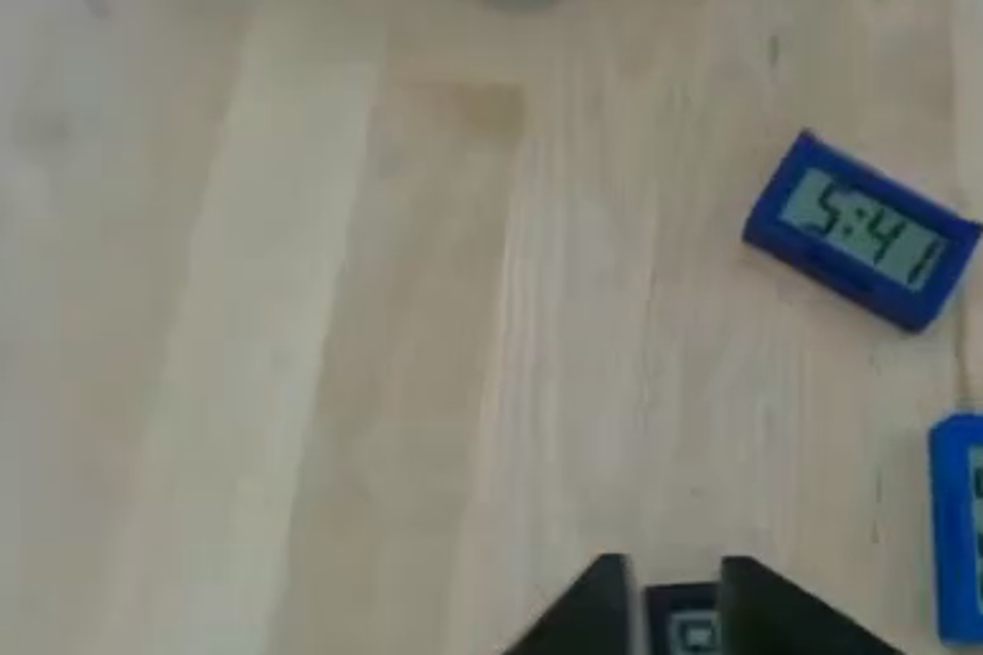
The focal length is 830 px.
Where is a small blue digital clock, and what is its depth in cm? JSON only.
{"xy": [862, 232], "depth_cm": 24.2}
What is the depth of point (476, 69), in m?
0.27
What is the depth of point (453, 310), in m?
0.25
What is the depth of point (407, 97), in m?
0.27
